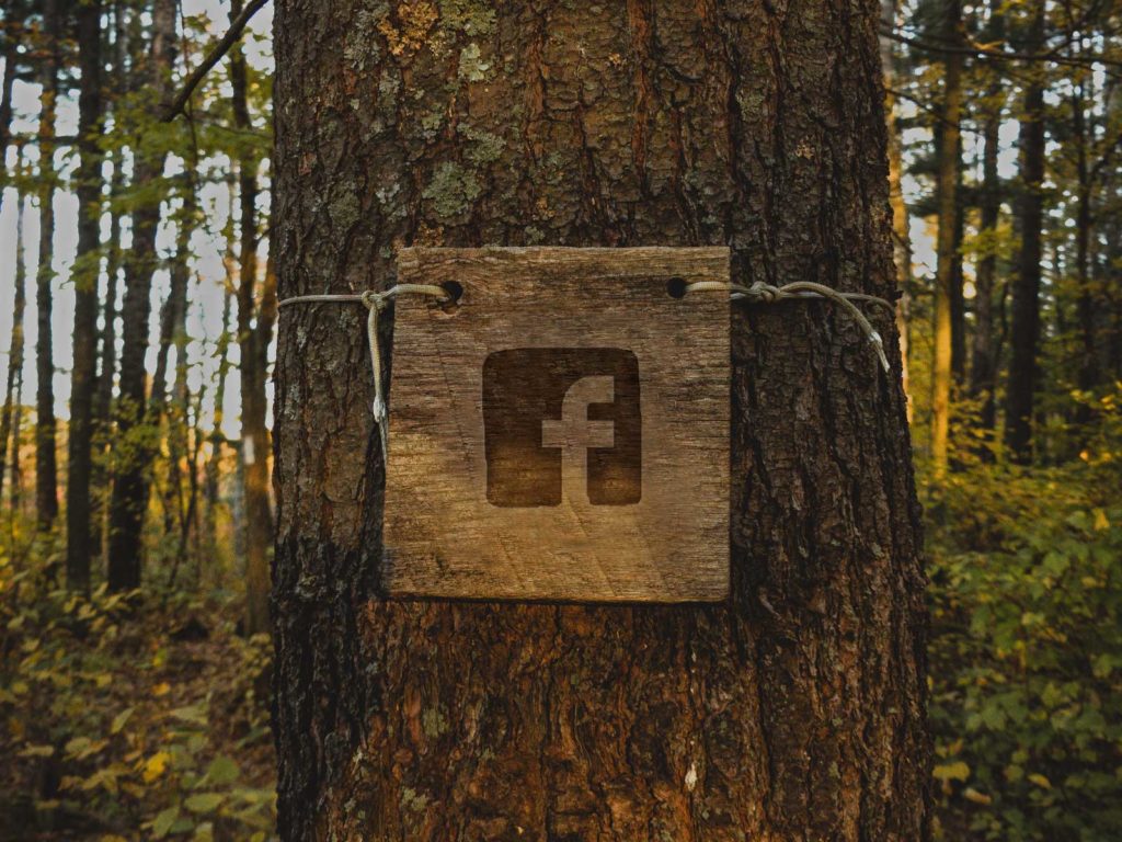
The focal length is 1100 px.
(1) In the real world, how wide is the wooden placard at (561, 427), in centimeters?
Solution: 24.2 centimeters
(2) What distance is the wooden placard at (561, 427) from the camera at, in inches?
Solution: 29.8 inches
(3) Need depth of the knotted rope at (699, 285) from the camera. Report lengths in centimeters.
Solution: 76.4 centimeters
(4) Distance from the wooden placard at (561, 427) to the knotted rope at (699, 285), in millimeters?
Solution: 137 millimeters
